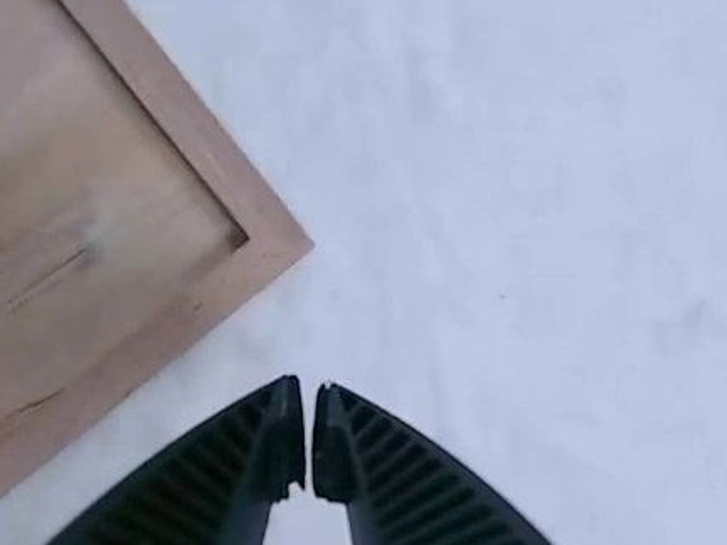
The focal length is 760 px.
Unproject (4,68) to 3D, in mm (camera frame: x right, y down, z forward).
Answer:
(-77, -44, 164)

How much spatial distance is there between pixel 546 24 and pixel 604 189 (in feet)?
0.130

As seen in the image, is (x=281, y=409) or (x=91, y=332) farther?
(x=91, y=332)

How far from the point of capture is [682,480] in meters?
0.186

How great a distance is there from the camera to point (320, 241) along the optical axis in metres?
0.173

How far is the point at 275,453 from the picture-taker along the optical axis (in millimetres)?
114

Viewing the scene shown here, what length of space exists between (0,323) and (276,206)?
67mm

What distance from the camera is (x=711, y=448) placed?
186 millimetres

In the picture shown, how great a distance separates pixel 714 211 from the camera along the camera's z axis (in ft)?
0.590

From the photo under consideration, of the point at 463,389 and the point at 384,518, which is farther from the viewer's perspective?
the point at 463,389

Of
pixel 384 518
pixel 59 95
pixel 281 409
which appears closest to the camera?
pixel 384 518

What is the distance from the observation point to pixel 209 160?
0.553 feet

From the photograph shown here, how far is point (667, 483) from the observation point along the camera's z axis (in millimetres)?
186

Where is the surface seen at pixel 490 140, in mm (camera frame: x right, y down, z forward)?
(29, -30, 174)

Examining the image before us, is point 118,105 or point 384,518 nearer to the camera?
point 384,518

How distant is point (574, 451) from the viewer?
183mm

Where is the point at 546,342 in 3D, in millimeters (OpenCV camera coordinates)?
(43, 17, 180)

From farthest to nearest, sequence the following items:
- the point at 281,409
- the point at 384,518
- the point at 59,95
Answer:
the point at 59,95, the point at 281,409, the point at 384,518

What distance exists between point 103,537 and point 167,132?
0.327 ft

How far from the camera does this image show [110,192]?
0.168 meters

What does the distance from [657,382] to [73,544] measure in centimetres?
14.1

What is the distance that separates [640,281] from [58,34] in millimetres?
142

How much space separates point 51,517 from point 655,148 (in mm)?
164
